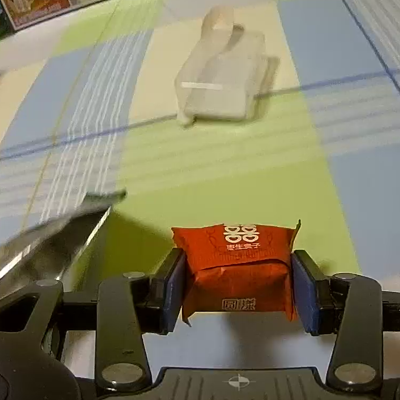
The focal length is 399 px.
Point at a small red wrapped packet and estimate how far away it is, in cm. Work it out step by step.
Pixel: (240, 269)
Opposite edges: (236, 224), (238, 311)
Size in the image = √((238 − 236)² + (311 − 224)²) = 87 px
Physical size ≈ 3.1 cm
Depth = focal length × physical size ÷ size in the image = 399 × 3.1 ÷ 87 = 14.2 cm
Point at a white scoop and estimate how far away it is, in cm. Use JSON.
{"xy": [216, 30], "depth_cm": 40.6}
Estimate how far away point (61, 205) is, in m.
0.275
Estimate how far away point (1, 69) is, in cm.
47.5
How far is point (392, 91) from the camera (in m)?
0.293
